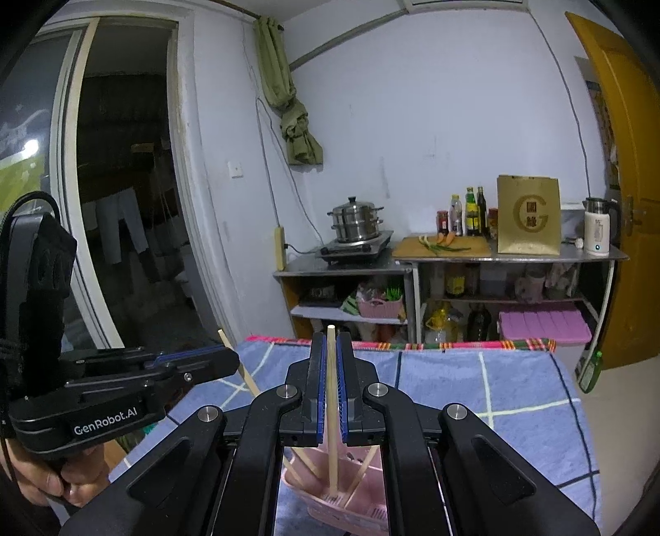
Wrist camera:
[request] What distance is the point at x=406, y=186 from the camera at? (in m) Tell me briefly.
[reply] The point at x=406, y=186 sits 1.36 m from the camera.
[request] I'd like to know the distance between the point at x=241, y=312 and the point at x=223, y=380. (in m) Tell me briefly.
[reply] Measured in 3D, the distance from the point at x=241, y=312 to the point at x=223, y=380 is 0.73 m.
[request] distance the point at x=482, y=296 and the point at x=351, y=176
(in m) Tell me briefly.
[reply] A string stretched from the point at x=482, y=296 to the point at x=351, y=176 would measure 1.05 m.
